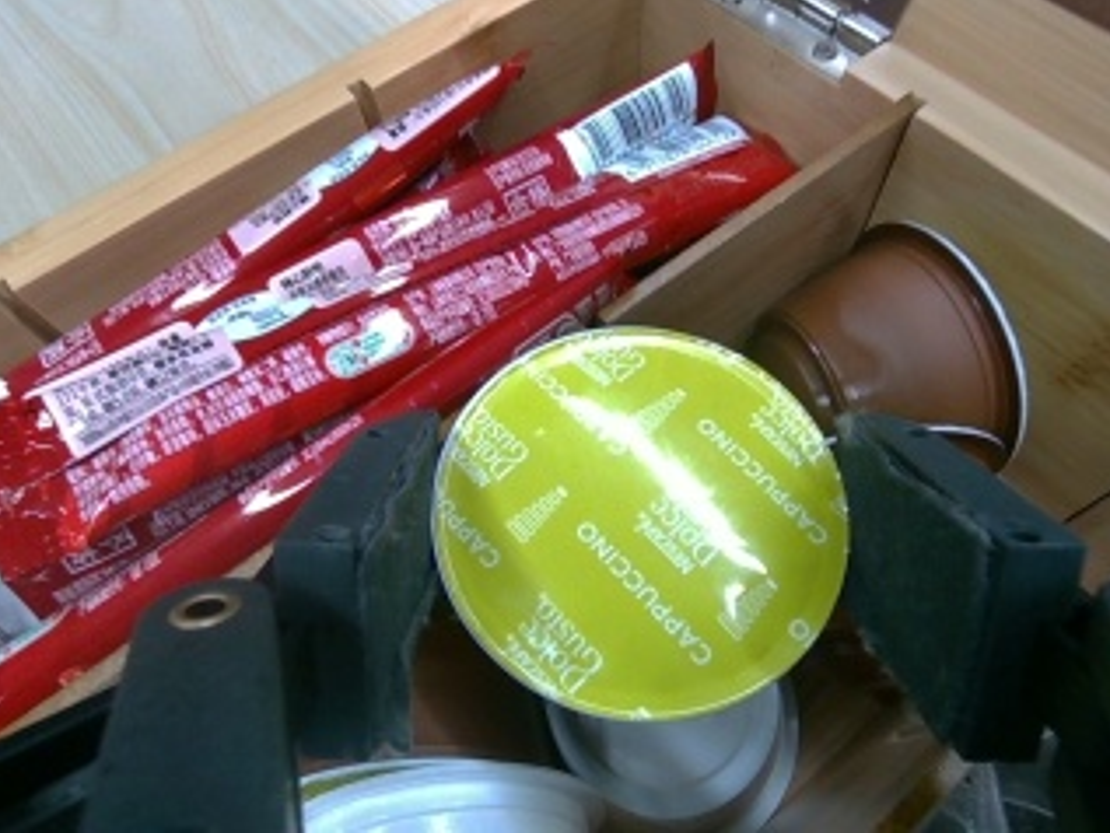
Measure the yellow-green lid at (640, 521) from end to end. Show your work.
Actual size ≈ 4.5 cm
Edge pixels: (435, 521), (845, 521)
Size in the image = 845 - 435 = 410 px
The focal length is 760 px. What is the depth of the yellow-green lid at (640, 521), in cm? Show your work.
Depth = focal length · actual size / size in the image = 760 · 4.5 / 410 = 8.3 cm
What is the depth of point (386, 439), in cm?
8.6
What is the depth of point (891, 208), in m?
0.142
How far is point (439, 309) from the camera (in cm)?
11.7
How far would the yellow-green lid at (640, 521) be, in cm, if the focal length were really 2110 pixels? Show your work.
Depth = focal length · actual size / size in the image = 2110 · 4.5 / 410 = 23.2 cm
